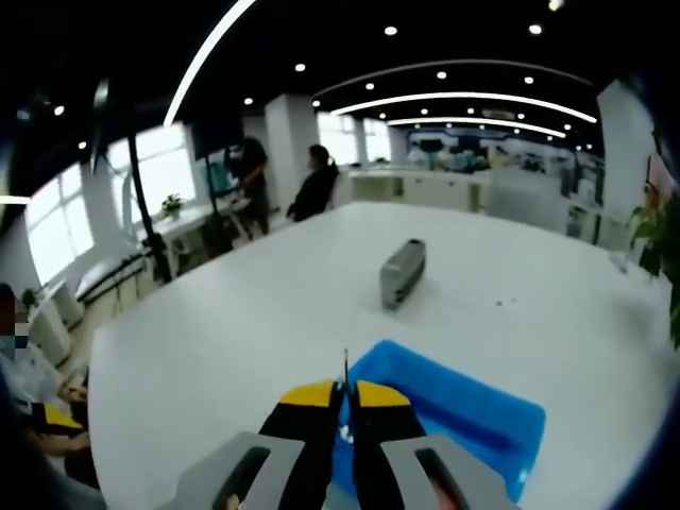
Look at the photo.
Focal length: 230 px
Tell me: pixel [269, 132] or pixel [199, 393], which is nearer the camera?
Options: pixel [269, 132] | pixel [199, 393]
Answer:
pixel [199, 393]
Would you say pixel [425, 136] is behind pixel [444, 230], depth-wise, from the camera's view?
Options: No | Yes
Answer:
Yes
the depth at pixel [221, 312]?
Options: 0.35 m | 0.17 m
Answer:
0.35 m
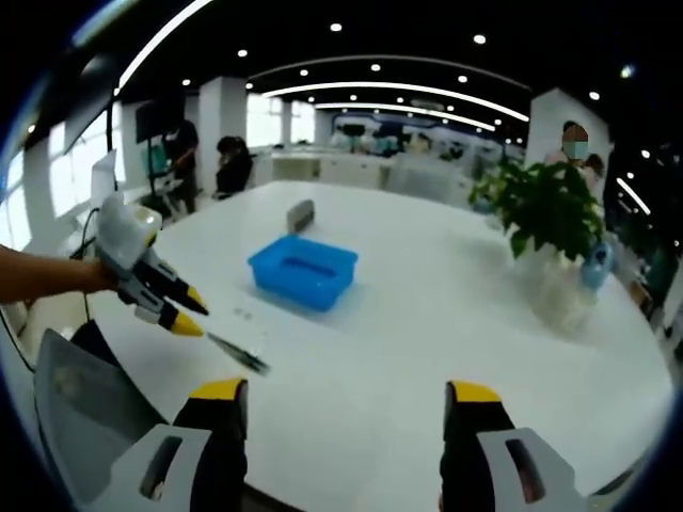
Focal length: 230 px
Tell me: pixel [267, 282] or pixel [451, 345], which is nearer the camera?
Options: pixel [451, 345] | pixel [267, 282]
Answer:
pixel [451, 345]
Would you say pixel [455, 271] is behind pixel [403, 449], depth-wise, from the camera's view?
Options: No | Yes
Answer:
Yes
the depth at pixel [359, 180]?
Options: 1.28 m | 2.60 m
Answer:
2.60 m
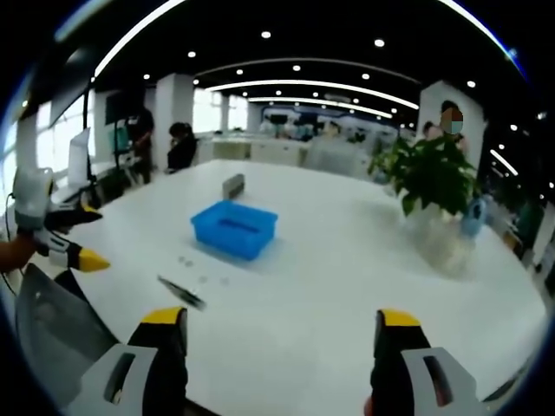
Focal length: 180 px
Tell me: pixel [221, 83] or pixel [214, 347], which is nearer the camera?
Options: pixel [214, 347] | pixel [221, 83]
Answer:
pixel [214, 347]
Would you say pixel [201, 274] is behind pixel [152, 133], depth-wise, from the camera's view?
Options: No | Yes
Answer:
No
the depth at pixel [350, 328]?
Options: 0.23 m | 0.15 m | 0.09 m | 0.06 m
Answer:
0.23 m
